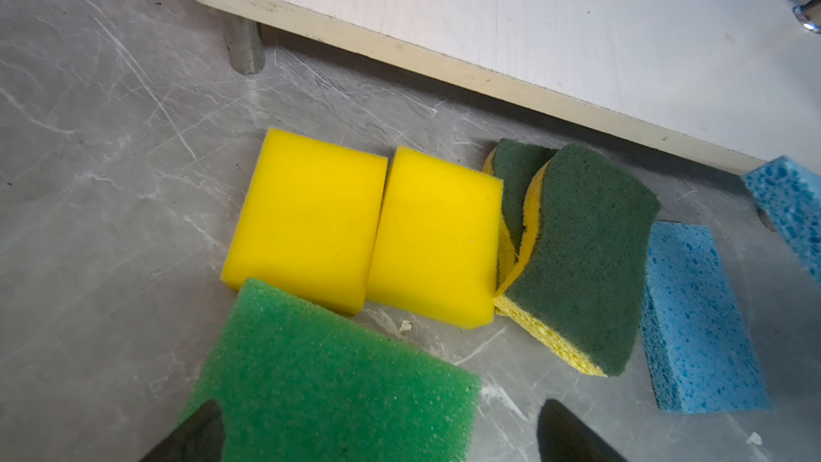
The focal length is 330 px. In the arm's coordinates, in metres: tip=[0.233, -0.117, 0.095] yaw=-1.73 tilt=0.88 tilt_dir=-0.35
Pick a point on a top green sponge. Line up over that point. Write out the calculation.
Top green sponge: pixel (332, 403)
Where the gripper would land: (354, 409)
Error right in the picture ≈ -0.010 m
Error up in the picture ≈ 0.003 m
Picture right, in the arm's axes = (cos(yaw), sin(yaw)) = (cos(-1.73), sin(-1.73)) = (-0.159, -0.987)
Picture up, in the arm's axes = (-sin(yaw), cos(yaw)) = (0.987, -0.159)
Move = error right × picture right + error up × picture up = -0.010 × (-0.159, -0.987) + 0.003 × (0.987, -0.159) = (0.005, 0.009) m
Target = tip + move = (0.233, -0.117) + (0.005, 0.009) = (0.238, -0.108) m
Length of the move = √(0.005² + 0.009²) = 0.010 m
Already lined up (within 0.02 m)? 0.010 < 0.02, so yes
